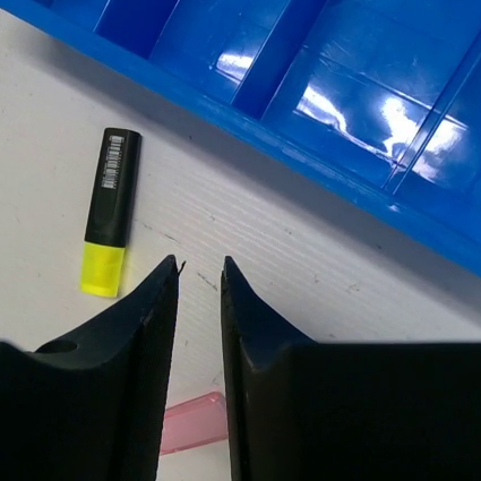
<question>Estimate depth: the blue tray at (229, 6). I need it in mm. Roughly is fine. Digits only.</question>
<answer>260</answer>
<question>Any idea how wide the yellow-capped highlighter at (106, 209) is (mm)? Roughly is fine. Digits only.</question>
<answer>26</answer>
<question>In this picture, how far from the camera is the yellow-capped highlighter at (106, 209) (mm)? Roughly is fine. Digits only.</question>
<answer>271</answer>
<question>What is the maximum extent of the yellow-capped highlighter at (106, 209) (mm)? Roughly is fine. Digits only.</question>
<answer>105</answer>
